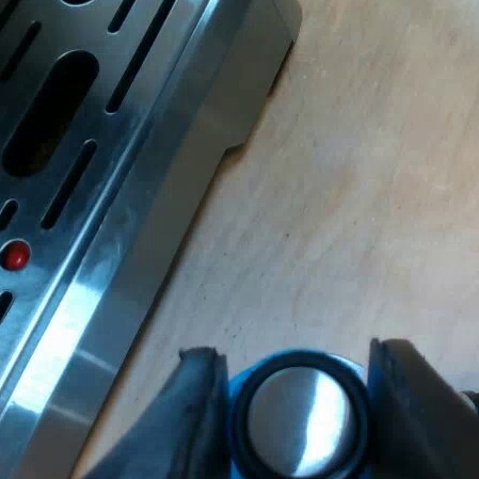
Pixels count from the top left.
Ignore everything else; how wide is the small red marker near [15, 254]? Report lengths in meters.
Around 0.010 meters
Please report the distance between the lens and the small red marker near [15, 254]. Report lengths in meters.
Around 0.221 meters
